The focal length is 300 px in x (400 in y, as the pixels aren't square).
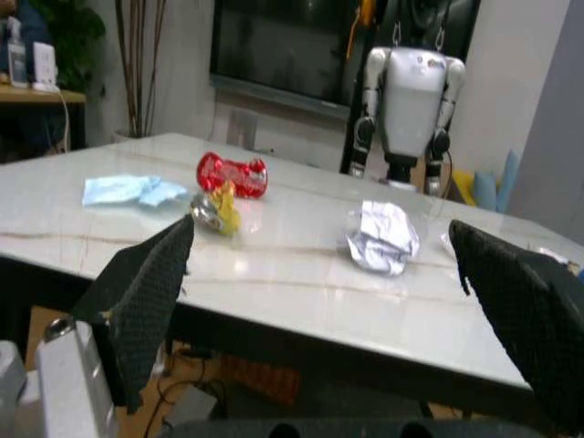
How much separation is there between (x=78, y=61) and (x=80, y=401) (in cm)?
287.9

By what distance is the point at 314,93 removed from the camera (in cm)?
238.9

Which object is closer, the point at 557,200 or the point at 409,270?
the point at 409,270

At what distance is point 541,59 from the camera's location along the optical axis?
89.70 inches

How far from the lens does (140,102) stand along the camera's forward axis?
7.814ft

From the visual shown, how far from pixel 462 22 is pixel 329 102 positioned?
3.482 ft

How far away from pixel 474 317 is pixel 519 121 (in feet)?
8.847

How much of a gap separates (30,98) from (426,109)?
1.615 m

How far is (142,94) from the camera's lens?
97.95 inches

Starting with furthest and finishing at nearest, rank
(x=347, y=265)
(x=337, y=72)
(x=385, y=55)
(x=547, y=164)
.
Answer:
1. (x=337, y=72)
2. (x=547, y=164)
3. (x=385, y=55)
4. (x=347, y=265)

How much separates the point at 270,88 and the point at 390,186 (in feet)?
5.328

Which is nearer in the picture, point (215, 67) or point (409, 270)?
point (409, 270)

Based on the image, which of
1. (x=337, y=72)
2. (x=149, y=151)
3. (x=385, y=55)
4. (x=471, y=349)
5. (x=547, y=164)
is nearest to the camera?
(x=471, y=349)

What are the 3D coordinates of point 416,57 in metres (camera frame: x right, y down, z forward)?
(0.443, -0.426, 1.023)

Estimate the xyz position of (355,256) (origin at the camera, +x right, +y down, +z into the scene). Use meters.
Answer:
(0.093, 0.038, 0.416)

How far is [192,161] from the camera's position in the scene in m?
0.712

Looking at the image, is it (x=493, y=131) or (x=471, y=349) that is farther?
(x=493, y=131)

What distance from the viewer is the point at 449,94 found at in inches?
41.98

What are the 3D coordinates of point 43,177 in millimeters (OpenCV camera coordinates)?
(-376, -50, 445)

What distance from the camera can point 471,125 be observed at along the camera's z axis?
2.414 metres

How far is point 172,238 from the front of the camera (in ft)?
0.333

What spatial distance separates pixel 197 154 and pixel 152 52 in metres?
2.085

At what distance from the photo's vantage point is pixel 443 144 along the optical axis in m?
1.103
